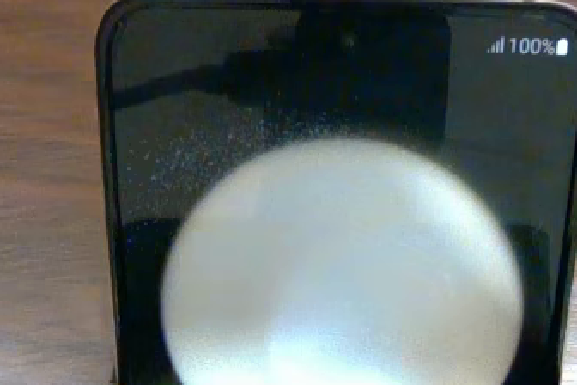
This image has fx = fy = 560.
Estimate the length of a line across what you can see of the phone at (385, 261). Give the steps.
Physical size: about 6.7 cm
Edge pixels: (110, 260), (572, 263)
Size in pixels = sqrt((572 - 110)^2 + (263 - 260)^2) = 462 px
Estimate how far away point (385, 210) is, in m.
0.077
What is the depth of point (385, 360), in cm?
8.2
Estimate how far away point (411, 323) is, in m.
0.081
